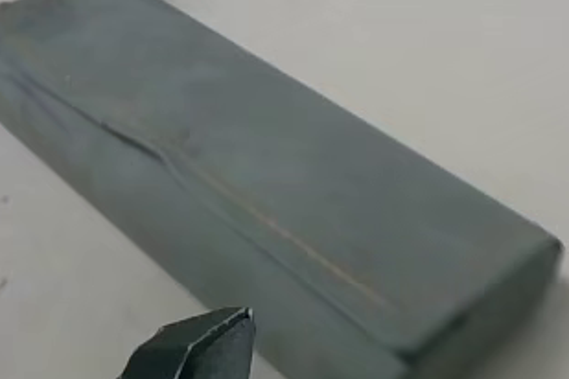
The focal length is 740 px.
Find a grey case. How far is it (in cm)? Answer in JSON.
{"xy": [380, 273], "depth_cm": 13.7}
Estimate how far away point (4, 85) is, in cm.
17.6
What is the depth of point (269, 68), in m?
0.183
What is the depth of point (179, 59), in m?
0.180
